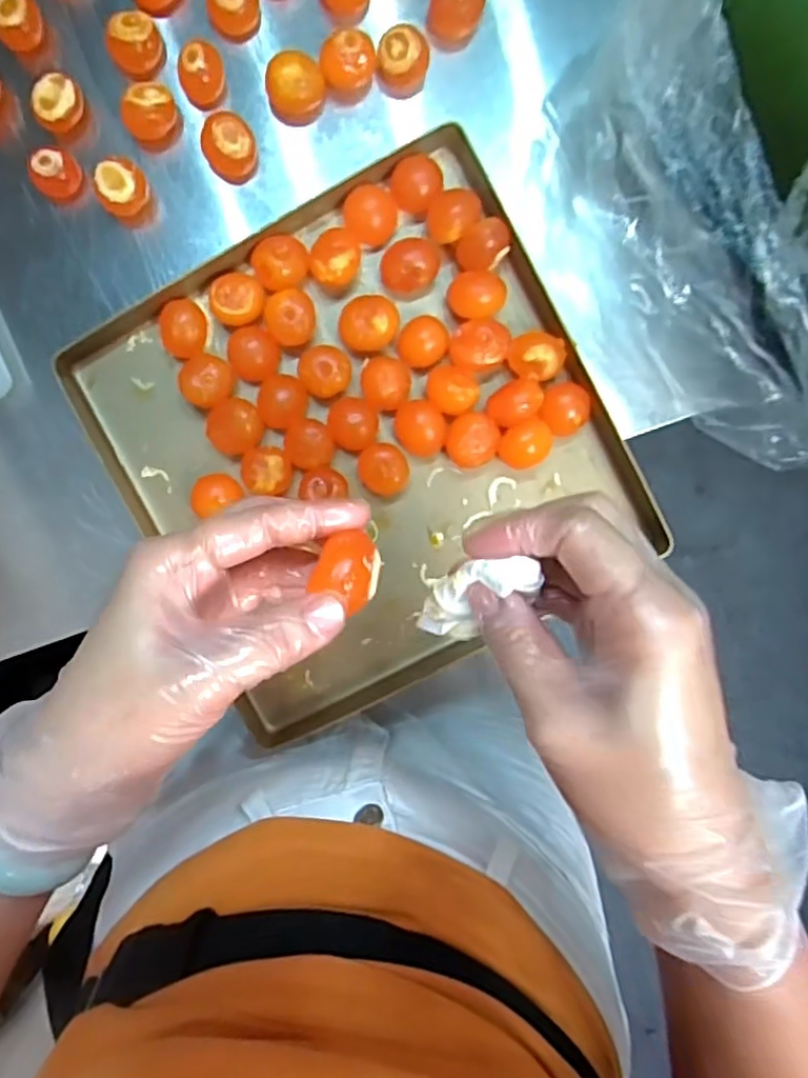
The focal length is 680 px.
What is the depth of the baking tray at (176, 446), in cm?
41.7
